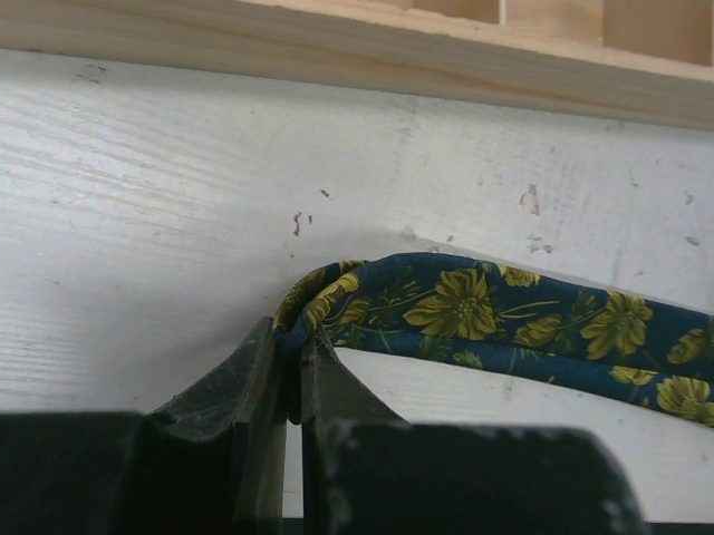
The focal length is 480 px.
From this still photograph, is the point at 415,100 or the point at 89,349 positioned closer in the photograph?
the point at 89,349

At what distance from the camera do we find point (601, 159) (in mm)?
251

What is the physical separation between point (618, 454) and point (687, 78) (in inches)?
7.16

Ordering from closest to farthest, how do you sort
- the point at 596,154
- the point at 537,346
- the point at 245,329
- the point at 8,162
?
the point at 8,162 → the point at 245,329 → the point at 537,346 → the point at 596,154

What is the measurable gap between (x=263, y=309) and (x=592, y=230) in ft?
0.563

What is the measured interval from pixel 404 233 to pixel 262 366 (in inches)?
4.39

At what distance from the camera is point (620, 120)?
25.6 centimetres

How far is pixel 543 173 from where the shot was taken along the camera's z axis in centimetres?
23.4

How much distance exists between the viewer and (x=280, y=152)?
0.174 meters

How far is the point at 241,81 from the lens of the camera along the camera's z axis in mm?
166

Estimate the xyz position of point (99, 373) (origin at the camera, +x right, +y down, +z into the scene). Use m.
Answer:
(-0.083, 0.034, 0.147)

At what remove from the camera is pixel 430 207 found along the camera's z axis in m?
0.204

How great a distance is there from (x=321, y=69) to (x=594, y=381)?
194 mm

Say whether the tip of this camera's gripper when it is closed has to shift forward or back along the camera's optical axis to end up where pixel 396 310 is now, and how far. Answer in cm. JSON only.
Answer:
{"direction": "forward", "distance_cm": 3.9}

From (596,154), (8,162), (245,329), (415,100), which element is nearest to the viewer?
(8,162)

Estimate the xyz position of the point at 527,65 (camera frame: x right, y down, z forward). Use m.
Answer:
(0.058, -0.070, 0.173)

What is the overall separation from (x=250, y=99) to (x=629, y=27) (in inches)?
7.16

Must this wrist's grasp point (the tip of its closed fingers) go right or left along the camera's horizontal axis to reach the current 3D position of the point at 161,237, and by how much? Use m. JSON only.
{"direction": "left", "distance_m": 0.045}

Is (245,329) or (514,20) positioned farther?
(514,20)

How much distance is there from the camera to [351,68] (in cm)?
16.7

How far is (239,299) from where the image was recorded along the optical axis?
167 mm

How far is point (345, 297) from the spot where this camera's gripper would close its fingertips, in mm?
26

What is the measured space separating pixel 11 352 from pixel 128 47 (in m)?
0.099

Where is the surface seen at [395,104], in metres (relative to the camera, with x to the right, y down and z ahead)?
(0.015, -0.065, 0.196)

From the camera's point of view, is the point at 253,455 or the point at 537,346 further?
the point at 537,346

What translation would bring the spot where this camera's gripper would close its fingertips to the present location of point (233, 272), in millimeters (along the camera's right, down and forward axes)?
(-23, -17, 18)

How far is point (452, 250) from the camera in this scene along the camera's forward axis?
21.0 cm
